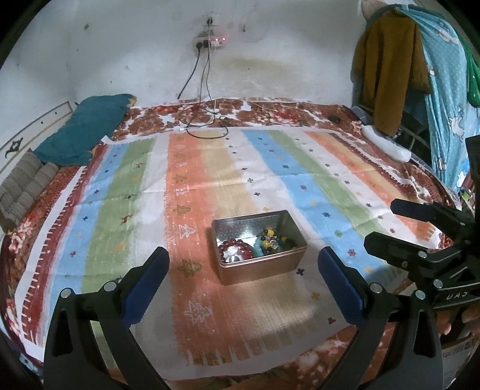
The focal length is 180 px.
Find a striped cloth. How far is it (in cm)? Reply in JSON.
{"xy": [191, 192], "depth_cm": 45.1}
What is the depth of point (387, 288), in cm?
25.1
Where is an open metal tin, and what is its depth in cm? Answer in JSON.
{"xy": [264, 271], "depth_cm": 27.6}
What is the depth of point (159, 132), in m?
0.74
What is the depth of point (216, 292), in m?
0.26
